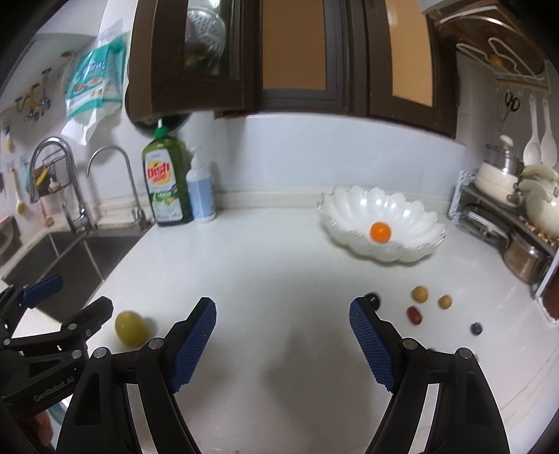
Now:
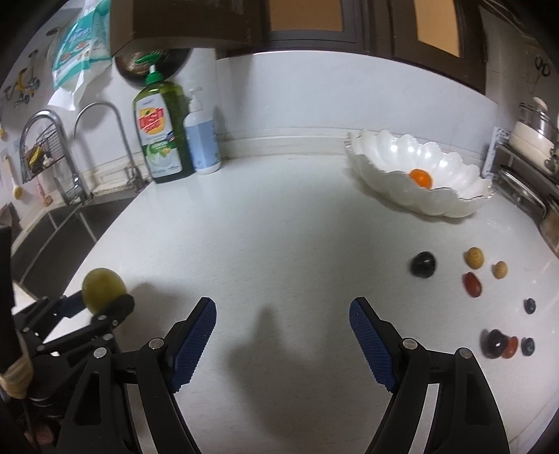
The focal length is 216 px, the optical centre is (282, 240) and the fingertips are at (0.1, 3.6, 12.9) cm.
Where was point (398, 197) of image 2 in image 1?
[358, 249]
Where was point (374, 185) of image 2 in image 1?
[339, 239]
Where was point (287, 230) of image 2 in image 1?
[268, 275]
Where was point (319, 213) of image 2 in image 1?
[294, 261]
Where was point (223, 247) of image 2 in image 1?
[218, 287]
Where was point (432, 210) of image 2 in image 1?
[386, 258]
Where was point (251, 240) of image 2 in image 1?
[240, 282]
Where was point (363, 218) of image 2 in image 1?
[328, 266]
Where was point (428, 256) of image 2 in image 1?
[373, 296]
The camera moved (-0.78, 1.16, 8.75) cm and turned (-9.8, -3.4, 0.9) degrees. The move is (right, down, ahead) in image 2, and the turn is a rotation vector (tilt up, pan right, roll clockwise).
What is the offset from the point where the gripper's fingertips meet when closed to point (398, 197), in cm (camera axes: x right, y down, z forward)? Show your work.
Same point in image 1: (358, 249)
Lens distortion: too large to triangulate
Depth: about 25.6 cm
Right of the camera: about 15.6 cm
Down from the camera: about -5.7 cm
From the fingertips = (right, down, depth) - fingertips = (15.6, -5.7, 25.6) - (0.1, 3.6, 12.9) = (15.5, -9.3, 12.7) cm
Between the fingers? no
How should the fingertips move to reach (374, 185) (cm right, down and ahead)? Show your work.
Same point in image 1: (339, 239)
Lens distortion: too large to triangulate
Depth: about 28.4 cm
Right of the camera: about 13.2 cm
Down from the camera: about -7.9 cm
From the fingertips = (right, down, depth) - fingertips = (13.2, -7.9, 28.4) - (0.1, 3.6, 12.9) = (13.1, -11.5, 15.5) cm
Between the fingers? no
